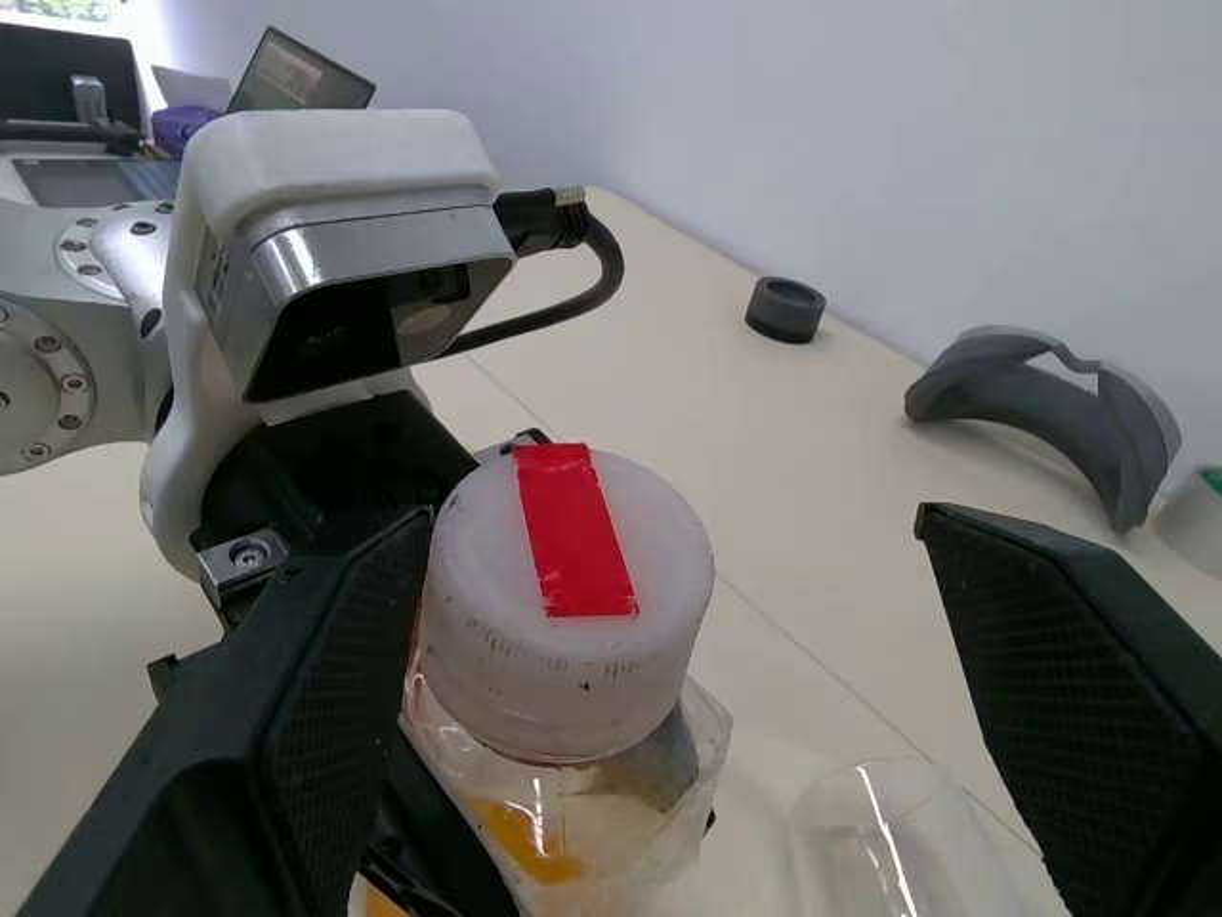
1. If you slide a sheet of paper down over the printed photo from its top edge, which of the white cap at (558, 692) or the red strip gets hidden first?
the red strip
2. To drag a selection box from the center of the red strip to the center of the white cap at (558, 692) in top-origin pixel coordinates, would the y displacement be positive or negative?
positive
